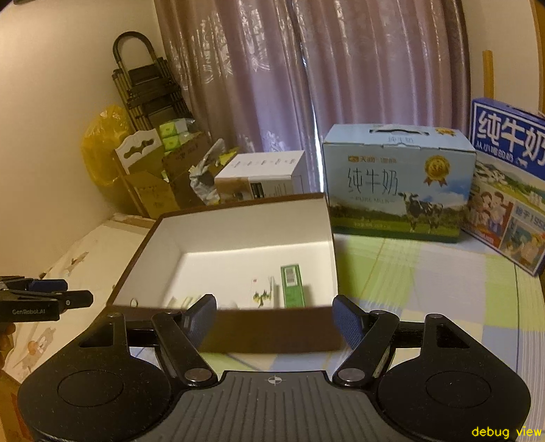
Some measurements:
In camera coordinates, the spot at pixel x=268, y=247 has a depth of 2ft.
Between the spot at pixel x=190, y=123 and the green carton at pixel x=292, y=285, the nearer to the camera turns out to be the green carton at pixel x=292, y=285.
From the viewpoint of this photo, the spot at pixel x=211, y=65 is 5ft away.
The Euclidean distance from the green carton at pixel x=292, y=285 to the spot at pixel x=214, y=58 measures 5ft.
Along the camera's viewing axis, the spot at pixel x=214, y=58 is 5ft out.
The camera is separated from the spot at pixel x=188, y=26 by 4ft.
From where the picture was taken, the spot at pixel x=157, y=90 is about 5ft away.
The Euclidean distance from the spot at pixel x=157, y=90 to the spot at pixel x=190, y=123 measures 2ft.
